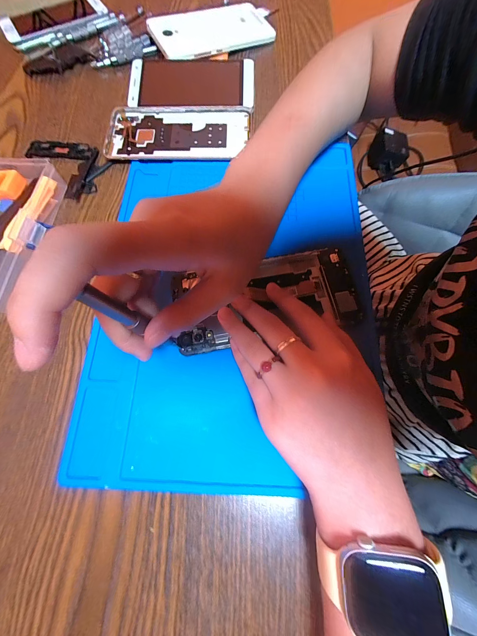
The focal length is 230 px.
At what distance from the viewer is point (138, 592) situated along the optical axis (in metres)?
0.14

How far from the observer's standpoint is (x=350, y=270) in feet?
0.65

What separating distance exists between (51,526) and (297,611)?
0.538 feet

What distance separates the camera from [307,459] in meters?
0.13

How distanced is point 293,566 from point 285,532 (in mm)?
19

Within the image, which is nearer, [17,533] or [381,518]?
[381,518]

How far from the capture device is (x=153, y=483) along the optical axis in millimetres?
157

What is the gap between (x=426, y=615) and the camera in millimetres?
97

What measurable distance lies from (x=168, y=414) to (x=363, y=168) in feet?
2.56

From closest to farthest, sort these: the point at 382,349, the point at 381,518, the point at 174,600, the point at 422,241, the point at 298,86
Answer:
the point at 381,518 < the point at 174,600 < the point at 298,86 < the point at 382,349 < the point at 422,241

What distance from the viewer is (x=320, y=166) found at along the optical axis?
0.24 m

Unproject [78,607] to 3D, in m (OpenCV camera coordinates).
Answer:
(-0.097, 0.176, 0.140)

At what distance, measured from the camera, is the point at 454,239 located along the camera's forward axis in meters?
0.46

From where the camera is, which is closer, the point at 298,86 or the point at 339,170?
the point at 298,86

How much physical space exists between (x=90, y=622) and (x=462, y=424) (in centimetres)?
27.3

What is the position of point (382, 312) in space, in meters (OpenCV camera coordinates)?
(0.232, -0.009, 0.373)

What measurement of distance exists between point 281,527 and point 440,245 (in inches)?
22.57

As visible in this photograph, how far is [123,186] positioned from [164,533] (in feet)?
0.97

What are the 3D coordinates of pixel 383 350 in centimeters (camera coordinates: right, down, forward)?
(22.8, 5.1, 36.4)

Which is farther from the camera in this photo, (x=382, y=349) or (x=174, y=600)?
(x=382, y=349)

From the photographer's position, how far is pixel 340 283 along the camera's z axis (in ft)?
0.63

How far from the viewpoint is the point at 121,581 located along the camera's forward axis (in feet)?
0.47

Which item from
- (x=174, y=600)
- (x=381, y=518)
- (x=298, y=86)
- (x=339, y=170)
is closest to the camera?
(x=381, y=518)
